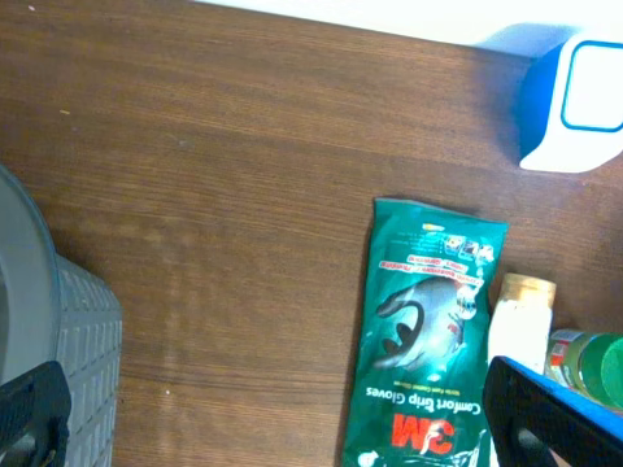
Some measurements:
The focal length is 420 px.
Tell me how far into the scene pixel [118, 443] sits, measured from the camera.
38.8 centimetres
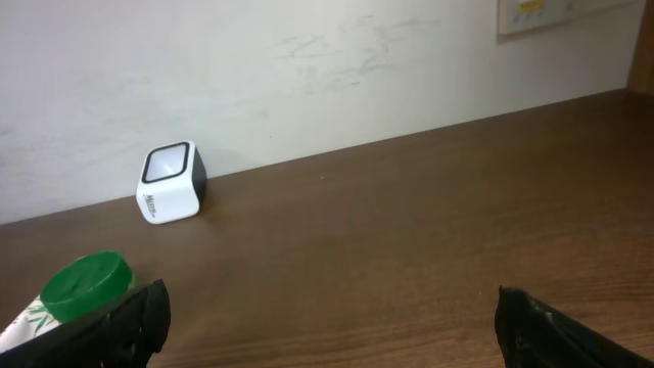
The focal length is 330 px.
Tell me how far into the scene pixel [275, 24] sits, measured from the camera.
53.3 centimetres
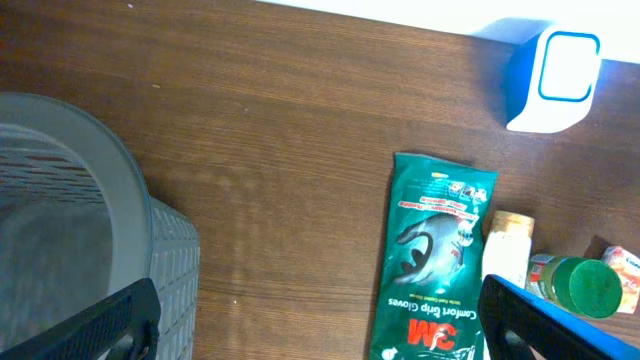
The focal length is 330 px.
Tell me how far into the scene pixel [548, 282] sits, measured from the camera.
38.7 centimetres
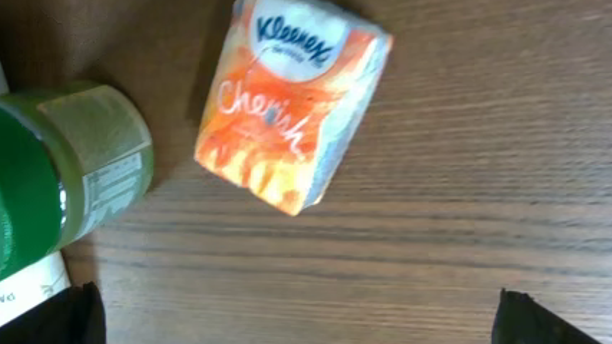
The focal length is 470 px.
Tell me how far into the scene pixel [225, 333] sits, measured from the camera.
24.3 centimetres
